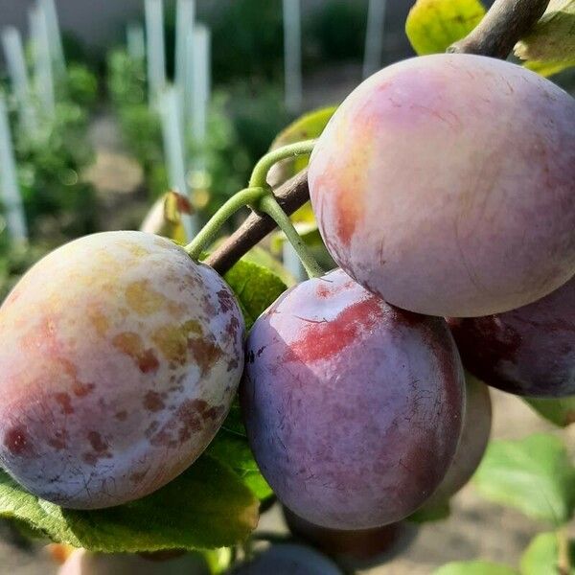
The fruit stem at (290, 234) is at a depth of 220 millimetres.
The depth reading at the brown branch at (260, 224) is 228 millimetres.
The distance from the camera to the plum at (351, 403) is 206 millimetres.
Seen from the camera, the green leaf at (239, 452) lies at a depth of 257 millimetres.
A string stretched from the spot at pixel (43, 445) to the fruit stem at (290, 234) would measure 56 millimetres.
